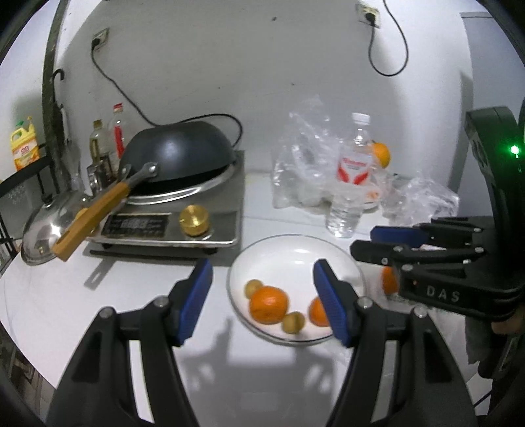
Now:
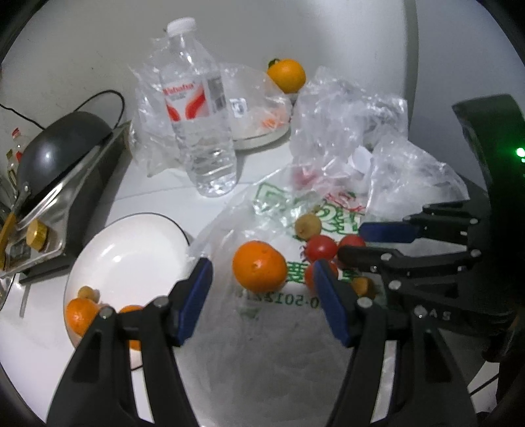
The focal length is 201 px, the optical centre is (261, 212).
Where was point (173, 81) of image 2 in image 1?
[352, 156]
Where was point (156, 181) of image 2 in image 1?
[285, 213]
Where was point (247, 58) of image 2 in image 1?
[349, 131]
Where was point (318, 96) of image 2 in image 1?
[418, 189]
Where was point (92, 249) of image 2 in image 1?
[253, 252]
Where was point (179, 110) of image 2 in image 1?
[350, 176]
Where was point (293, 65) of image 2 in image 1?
[385, 149]
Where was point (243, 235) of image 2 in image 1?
hidden
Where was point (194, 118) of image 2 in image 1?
[357, 185]
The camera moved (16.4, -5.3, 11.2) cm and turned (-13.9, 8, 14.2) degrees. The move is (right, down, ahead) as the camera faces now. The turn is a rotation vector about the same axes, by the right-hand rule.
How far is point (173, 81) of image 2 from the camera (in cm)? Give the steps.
Match in image 1: (352, 156)
Lens distortion: too large to triangulate
Depth ~ 16.0 cm
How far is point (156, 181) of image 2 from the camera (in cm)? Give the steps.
Match in image 1: (285, 213)
Lens distortion: too large to triangulate
Depth ~ 31.7 cm
